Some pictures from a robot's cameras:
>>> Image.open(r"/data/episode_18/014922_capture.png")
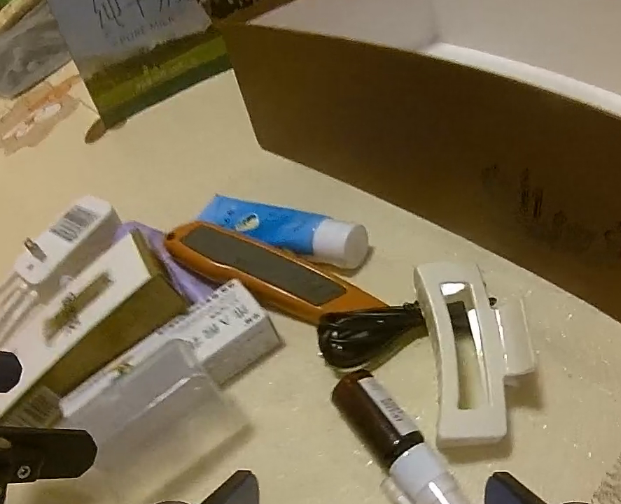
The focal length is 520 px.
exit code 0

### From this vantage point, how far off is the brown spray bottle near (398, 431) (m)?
About 0.213 m

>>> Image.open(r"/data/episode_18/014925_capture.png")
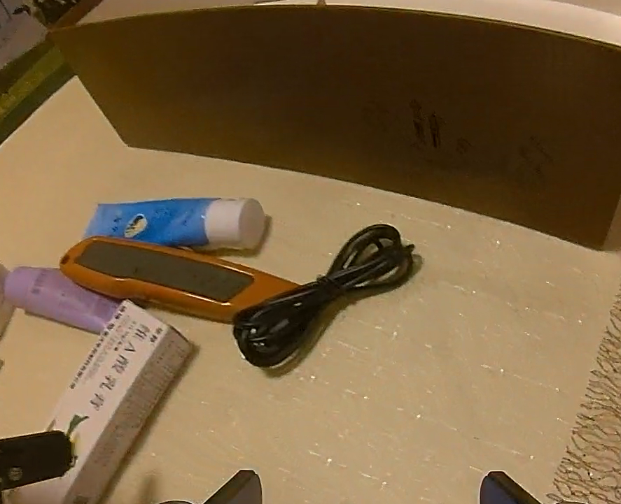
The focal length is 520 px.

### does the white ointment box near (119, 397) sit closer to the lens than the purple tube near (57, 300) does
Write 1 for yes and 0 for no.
1

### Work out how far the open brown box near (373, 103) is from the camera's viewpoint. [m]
About 0.234 m

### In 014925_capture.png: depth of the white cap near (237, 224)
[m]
About 0.273 m

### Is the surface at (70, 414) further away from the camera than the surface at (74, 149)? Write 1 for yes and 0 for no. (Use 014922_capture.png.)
0

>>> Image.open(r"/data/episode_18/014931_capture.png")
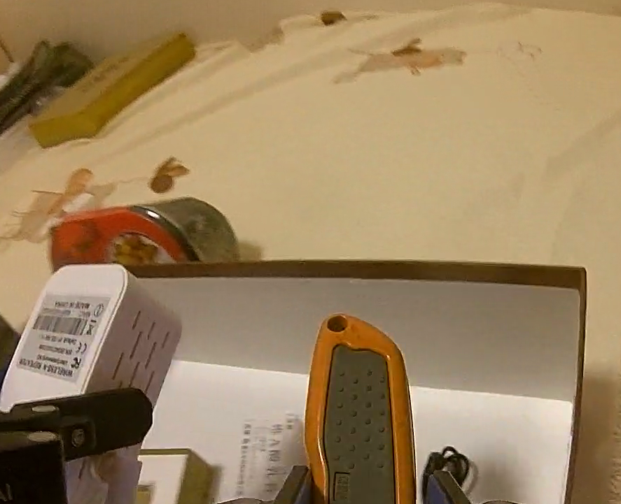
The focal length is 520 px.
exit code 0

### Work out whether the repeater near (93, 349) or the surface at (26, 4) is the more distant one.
The surface at (26, 4)

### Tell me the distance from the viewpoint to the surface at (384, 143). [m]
About 0.586 m

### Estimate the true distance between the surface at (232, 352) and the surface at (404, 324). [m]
About 0.155 m

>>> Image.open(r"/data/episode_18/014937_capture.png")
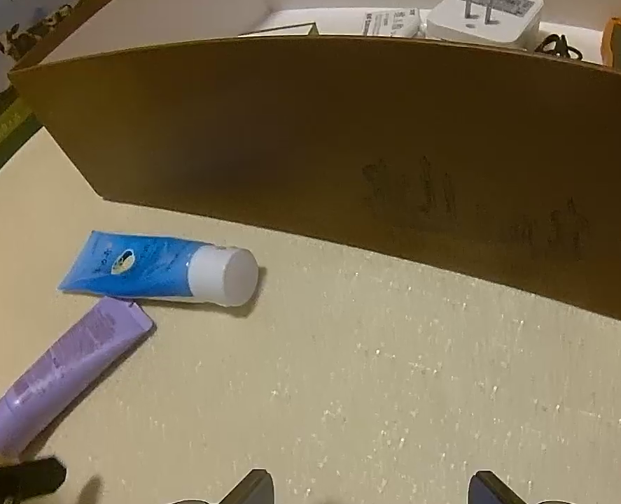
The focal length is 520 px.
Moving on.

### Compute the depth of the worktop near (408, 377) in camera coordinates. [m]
About 0.206 m

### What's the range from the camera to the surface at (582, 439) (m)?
About 0.167 m

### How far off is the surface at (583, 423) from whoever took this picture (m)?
About 0.171 m

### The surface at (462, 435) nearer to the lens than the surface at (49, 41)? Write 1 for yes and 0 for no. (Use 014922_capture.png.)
1

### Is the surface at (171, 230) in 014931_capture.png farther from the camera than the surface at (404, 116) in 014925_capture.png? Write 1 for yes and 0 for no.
1

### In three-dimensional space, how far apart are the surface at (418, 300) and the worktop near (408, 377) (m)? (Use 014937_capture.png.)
About 0.037 m

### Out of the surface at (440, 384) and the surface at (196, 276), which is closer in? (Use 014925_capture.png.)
The surface at (440, 384)

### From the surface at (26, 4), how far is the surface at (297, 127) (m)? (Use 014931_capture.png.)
About 1.295 m

